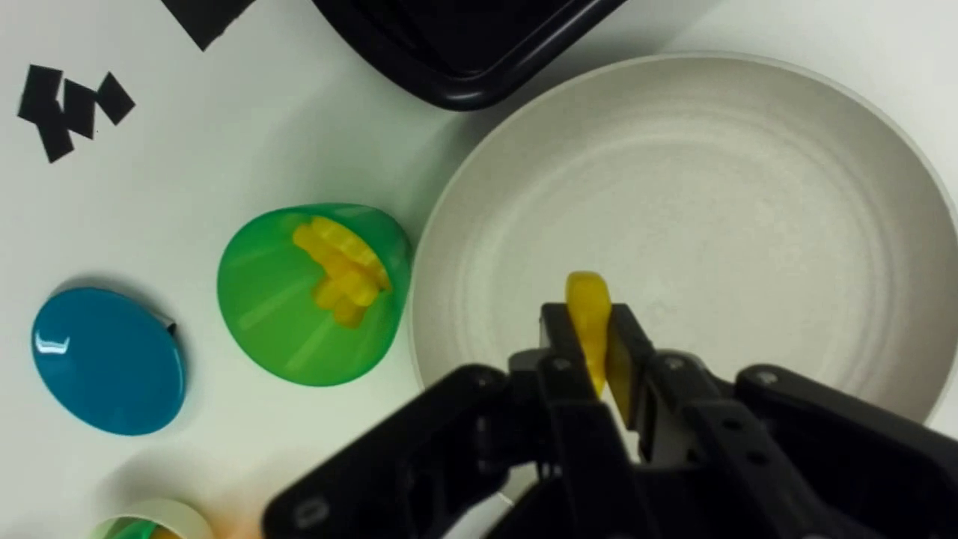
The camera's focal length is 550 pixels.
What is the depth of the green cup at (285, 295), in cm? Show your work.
True size ≈ 7.9 cm
Endpoints: (217, 295), (406, 295)
Apparent size = 406 - 217 = 189 px
Distance = focal length × true size / apparent size = 550 × 7.9 / 189 = 23.0 cm
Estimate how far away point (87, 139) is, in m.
0.30
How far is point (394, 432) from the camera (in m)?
0.10
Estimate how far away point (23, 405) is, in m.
0.36
